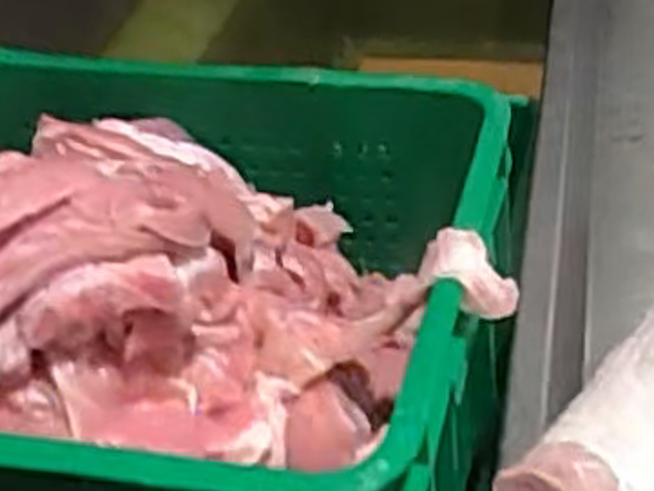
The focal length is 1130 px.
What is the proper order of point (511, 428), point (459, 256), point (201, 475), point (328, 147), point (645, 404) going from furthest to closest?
point (328, 147), point (511, 428), point (645, 404), point (459, 256), point (201, 475)

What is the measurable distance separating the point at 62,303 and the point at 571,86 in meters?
0.668

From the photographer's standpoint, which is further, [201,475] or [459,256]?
[459,256]

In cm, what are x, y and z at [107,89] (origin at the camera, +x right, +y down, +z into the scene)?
(-15.1, -11.0, 81.4)

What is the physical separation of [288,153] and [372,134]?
0.064 metres

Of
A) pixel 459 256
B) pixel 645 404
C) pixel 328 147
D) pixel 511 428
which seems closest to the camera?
pixel 459 256

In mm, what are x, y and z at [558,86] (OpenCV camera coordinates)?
(230, -158, 1097)

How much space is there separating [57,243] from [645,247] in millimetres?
513

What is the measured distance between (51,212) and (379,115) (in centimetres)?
29.4

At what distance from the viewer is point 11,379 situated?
0.562 meters

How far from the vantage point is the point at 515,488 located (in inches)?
25.20

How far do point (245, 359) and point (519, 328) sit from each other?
22.8 cm

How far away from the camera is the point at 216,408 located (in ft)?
2.061

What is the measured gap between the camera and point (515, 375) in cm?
75.0

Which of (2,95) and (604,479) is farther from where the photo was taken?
(2,95)

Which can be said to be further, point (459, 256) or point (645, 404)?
point (645, 404)

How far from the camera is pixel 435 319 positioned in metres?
0.602

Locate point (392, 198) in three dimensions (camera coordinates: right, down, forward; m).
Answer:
(0.049, -0.035, 0.848)

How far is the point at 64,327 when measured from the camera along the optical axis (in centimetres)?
55.6

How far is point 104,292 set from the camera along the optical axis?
1.819ft

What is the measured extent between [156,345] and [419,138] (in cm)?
29.7

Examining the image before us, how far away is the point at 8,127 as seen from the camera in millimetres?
859

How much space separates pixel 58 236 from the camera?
0.575 metres
